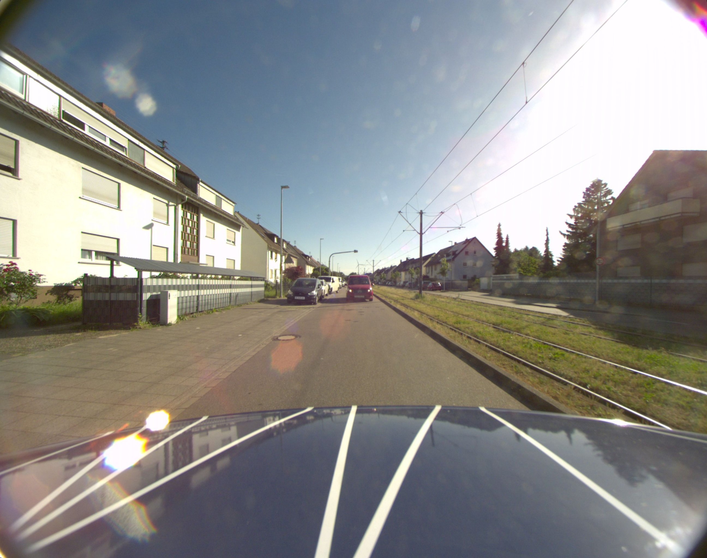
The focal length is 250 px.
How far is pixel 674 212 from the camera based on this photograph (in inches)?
684

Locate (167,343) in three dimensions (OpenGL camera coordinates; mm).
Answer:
(-4575, -1494, -6051)

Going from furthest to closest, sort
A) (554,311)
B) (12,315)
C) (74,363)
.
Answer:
(554,311) > (12,315) > (74,363)

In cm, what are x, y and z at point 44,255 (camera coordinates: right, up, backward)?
(-1164, 100, -933)

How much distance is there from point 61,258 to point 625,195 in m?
38.1

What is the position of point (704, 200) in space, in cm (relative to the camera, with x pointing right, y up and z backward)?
(2351, 543, -1668)

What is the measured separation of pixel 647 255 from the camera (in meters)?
20.1

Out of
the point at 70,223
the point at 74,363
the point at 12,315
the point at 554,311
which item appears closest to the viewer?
the point at 74,363

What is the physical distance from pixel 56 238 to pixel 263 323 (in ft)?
29.0

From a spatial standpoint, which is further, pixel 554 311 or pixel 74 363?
pixel 554 311

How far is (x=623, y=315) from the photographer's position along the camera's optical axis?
13793 mm

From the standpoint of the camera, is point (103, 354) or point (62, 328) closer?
point (103, 354)

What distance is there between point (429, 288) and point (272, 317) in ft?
121

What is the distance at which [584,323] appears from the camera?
10.5m

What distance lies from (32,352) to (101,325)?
163 cm

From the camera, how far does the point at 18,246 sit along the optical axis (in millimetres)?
8601

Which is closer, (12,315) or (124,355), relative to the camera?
(124,355)

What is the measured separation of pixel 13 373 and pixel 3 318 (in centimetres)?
433

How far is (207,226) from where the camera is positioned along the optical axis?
63.6 ft

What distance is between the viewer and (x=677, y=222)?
18101 millimetres

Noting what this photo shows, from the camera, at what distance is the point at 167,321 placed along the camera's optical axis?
721 centimetres

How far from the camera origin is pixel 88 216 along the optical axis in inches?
427

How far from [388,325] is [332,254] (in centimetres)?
2650
